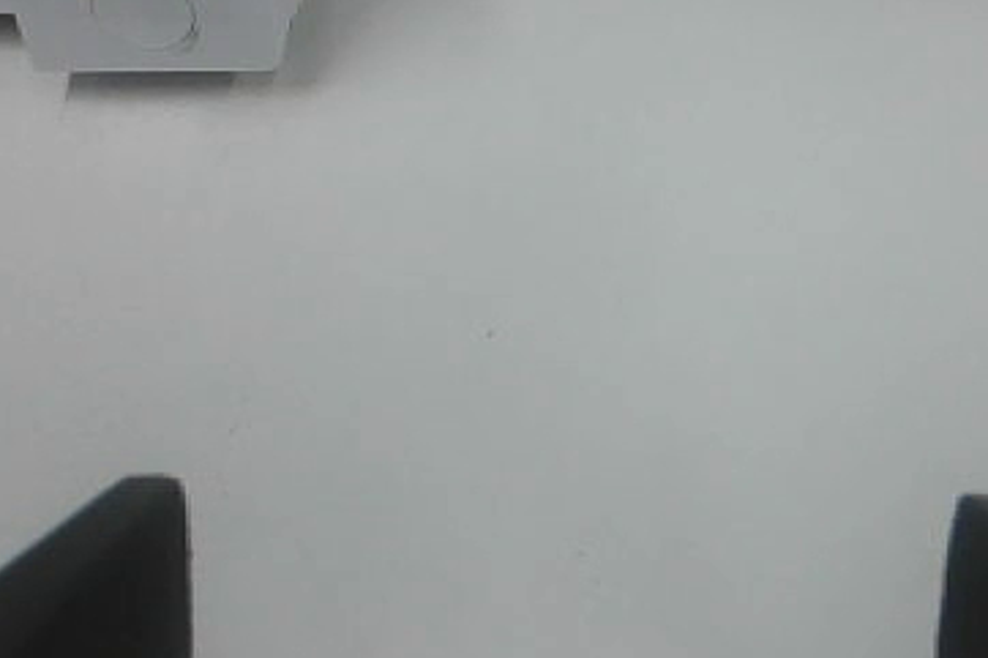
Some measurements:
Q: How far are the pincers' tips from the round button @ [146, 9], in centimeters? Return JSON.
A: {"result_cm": 41.2}
